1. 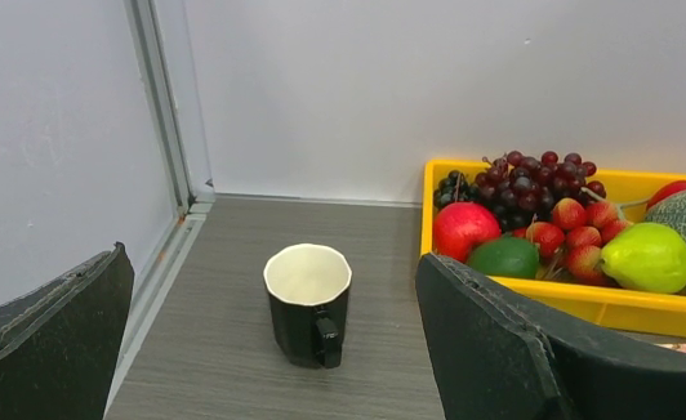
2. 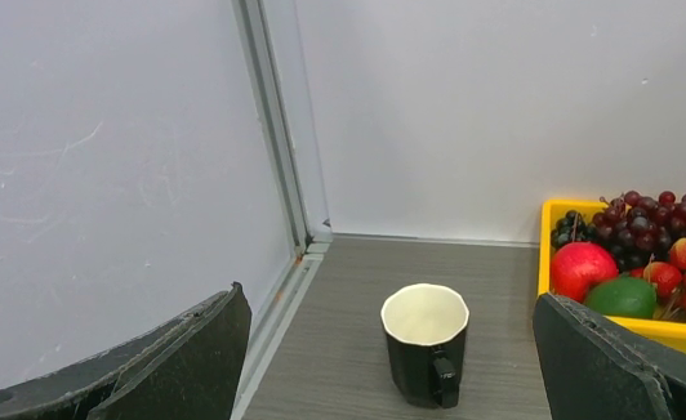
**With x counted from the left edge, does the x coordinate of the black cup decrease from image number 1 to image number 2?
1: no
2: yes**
1

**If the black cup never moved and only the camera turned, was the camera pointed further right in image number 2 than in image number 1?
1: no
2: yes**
1

